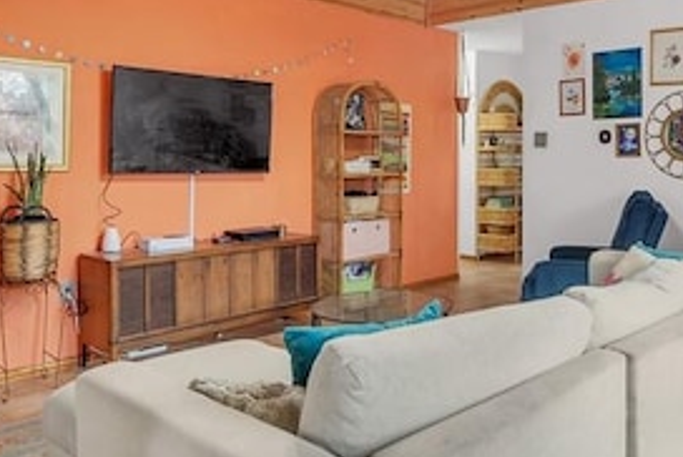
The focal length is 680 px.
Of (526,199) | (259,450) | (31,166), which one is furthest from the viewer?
(526,199)

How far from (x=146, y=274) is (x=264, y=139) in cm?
139

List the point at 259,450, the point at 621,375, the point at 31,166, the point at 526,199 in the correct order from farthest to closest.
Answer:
the point at 526,199
the point at 31,166
the point at 621,375
the point at 259,450

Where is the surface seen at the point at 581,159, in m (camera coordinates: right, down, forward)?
(1.99, -0.57, 5.33)

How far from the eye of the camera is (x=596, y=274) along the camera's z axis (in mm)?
3264

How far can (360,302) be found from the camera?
3.90 metres

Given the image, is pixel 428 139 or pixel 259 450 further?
pixel 428 139

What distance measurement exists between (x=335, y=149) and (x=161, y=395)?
3954 mm

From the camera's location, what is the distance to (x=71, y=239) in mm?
4453

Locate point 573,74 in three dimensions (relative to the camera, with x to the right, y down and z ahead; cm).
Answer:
(193, -127, 529)

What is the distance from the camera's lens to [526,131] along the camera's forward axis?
5723 millimetres

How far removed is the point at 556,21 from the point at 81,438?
4.81 metres

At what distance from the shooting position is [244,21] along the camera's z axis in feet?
16.5

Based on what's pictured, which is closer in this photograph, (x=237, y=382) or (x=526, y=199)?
(x=237, y=382)

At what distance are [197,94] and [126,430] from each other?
11.2ft

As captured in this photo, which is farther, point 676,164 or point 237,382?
point 676,164

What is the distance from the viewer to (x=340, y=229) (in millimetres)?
5490

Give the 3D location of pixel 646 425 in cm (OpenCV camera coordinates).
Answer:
(82, 53, 177)

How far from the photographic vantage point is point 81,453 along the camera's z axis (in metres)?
1.91

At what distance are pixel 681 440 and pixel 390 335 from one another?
1.11 metres

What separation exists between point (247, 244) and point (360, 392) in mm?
3550

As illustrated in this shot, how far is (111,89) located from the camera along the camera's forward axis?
14.6ft

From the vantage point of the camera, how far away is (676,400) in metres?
1.89
